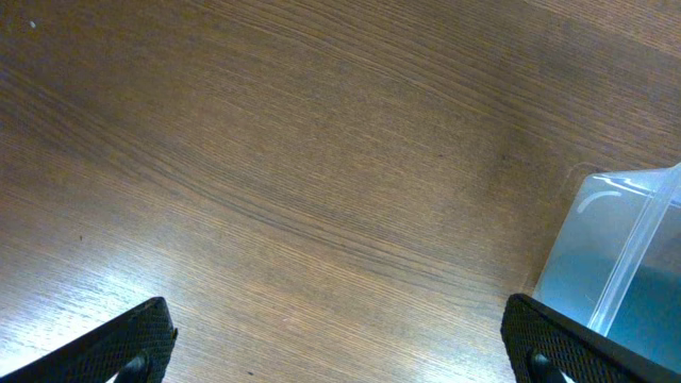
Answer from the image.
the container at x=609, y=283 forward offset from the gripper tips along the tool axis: 0.09 metres
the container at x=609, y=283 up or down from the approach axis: Down
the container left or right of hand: Right
